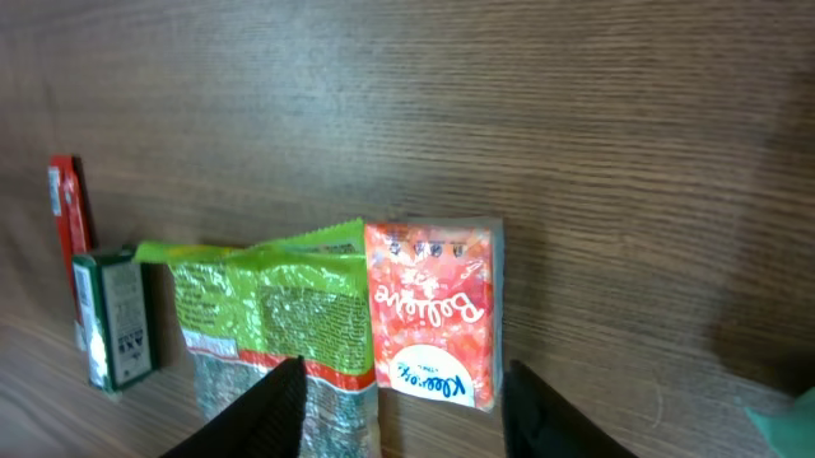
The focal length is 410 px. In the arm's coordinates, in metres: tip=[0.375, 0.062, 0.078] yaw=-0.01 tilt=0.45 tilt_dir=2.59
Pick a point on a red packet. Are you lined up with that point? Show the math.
Red packet: at (434, 262)
Going straight down, the gripper lands at: (468, 294)
Error right in the image ≈ -0.012 m
Error up in the image ≈ 0.011 m
Image right, in the arm's axes = (cos(yaw), sin(yaw)) = (cos(-0.01), sin(-0.01)) = (1.000, -0.010)
Image up, in the arm's axes = (-sin(yaw), cos(yaw)) = (0.010, 1.000)
Move = error right × image right + error up × image up = -0.012 × (1.000, -0.010) + 0.011 × (0.010, 1.000) = (-0.012, 0.011) m
Goal = tip + move = (0.375, 0.062) + (-0.012, 0.011) = (0.363, 0.073) m
Distance to move = √((-0.012)² + 0.011²) = 0.016 m
Lined up (within 0.02 m)? 0.016 < 0.02, so yes
